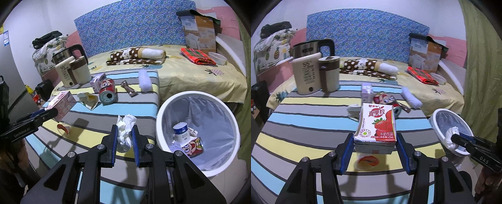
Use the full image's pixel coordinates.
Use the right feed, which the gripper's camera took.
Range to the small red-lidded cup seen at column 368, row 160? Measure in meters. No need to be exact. approx. 0.14 m
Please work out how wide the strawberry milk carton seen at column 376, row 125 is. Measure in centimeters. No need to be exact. approx. 5 cm
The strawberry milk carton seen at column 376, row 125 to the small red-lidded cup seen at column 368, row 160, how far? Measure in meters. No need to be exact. approx. 0.07 m
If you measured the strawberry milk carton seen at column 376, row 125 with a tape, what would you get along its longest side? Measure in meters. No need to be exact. approx. 0.07 m
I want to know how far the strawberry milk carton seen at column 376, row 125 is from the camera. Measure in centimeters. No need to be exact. approx. 12 cm
